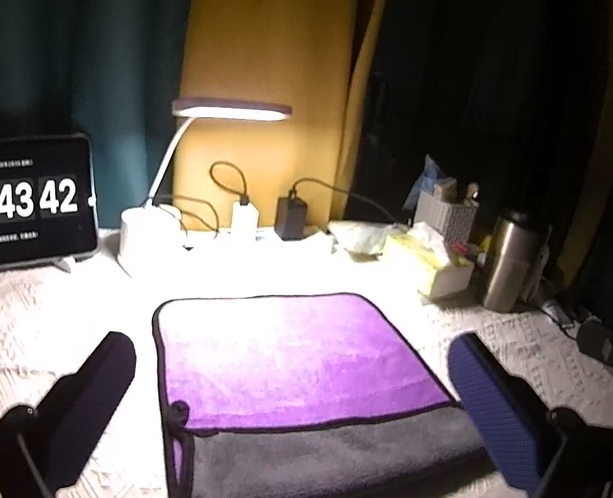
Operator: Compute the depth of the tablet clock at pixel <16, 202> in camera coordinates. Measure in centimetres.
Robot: 40.3
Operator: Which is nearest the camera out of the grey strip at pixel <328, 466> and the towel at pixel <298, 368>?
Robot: grey strip
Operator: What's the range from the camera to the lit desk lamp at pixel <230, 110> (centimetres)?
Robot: 36.1
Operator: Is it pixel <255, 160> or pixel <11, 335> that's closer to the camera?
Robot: pixel <11, 335>
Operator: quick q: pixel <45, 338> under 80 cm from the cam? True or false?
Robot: true
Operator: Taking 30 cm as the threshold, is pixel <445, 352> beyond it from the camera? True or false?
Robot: true
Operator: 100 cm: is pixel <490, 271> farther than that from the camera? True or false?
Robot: false
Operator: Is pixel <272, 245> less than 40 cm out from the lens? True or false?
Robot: false
